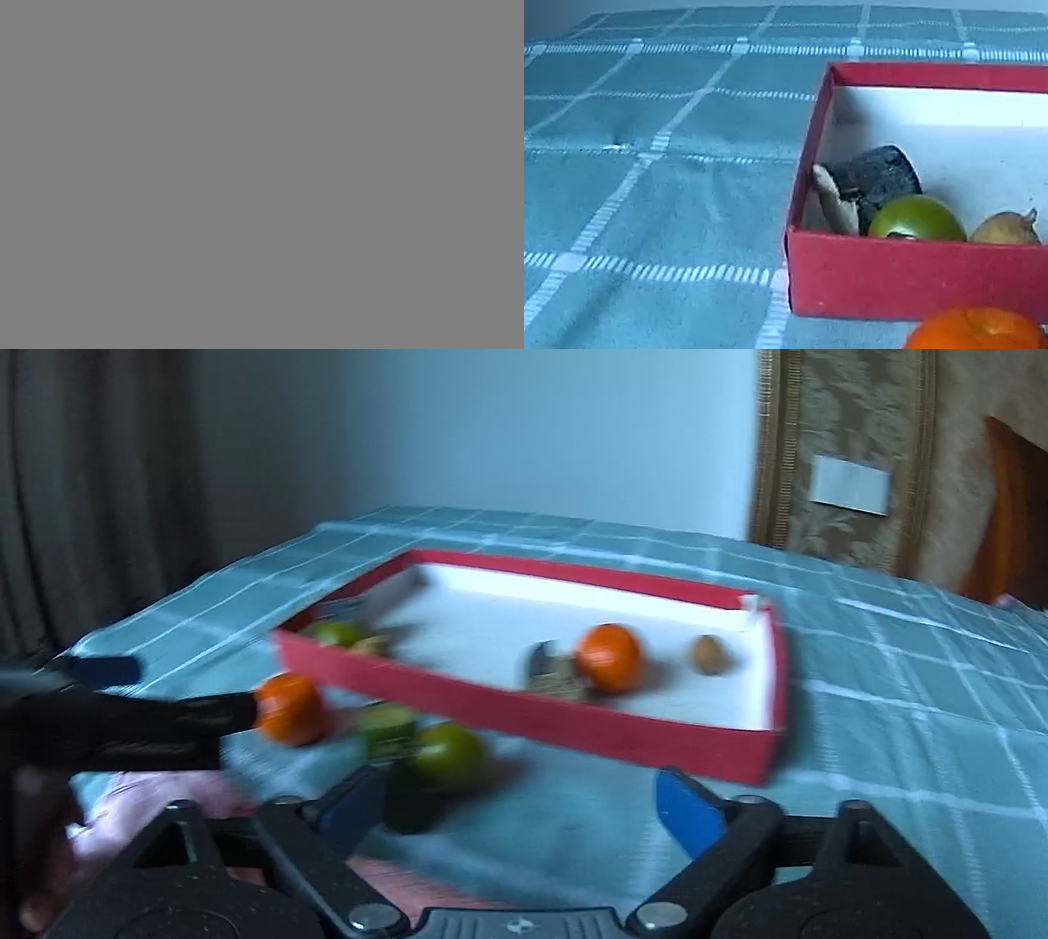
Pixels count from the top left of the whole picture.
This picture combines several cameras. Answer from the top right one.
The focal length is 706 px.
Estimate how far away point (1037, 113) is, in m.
0.38
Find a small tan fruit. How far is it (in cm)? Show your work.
Location: (1007, 229)
Opposite edges: (975, 227), (1035, 227)
Size in the image = 1035 - 975 = 60 px
Physical size ≈ 2.1 cm
Distance = focal length * physical size / size in the image = 706 * 2.1 / 60 = 24.7 cm
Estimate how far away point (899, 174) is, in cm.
26.5
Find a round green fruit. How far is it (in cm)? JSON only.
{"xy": [917, 219], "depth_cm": 23.7}
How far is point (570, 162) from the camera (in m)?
0.36
